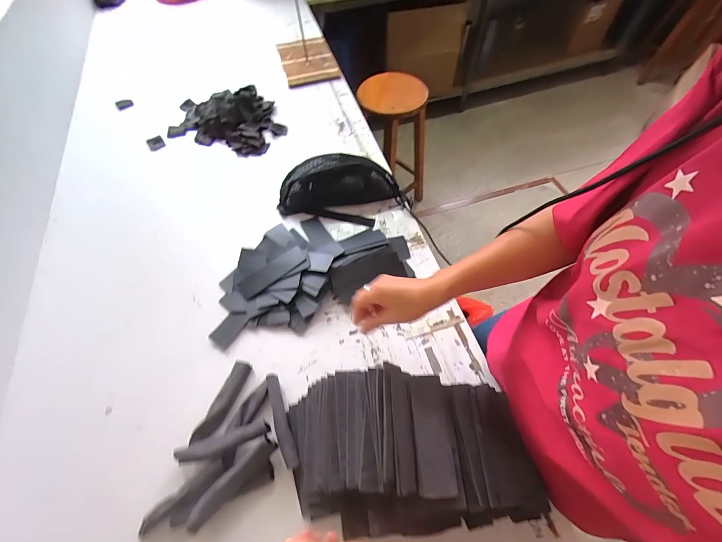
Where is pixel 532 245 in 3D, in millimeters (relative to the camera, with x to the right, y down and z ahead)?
(223, -33, 420)

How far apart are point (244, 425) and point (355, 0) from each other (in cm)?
179.4

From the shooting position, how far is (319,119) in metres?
0.992

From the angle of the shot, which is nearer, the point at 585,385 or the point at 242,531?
the point at 585,385

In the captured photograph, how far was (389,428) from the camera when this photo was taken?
44.1 cm

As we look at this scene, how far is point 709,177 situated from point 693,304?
0.083 meters

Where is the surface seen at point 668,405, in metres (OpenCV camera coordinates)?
(0.197, 0.086, 0.206)

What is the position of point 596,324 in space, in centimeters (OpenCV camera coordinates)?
(19.5, 4.4, 26.7)

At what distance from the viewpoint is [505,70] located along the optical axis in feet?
6.893

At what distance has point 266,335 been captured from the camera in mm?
634

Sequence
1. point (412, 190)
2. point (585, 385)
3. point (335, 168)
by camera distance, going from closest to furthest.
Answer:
point (585, 385) < point (335, 168) < point (412, 190)

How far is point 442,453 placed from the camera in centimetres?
43.5

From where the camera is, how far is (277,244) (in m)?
0.726

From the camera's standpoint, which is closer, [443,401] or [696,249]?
[696,249]

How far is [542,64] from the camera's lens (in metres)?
2.196

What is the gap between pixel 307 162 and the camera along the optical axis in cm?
81.9

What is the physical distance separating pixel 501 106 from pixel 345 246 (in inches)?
80.19

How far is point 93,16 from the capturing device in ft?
4.357

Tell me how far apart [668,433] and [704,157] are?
0.595 feet

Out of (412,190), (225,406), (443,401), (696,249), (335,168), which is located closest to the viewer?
(696,249)

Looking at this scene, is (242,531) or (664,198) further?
(242,531)

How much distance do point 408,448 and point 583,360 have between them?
0.831 feet

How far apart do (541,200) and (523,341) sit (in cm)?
164.7
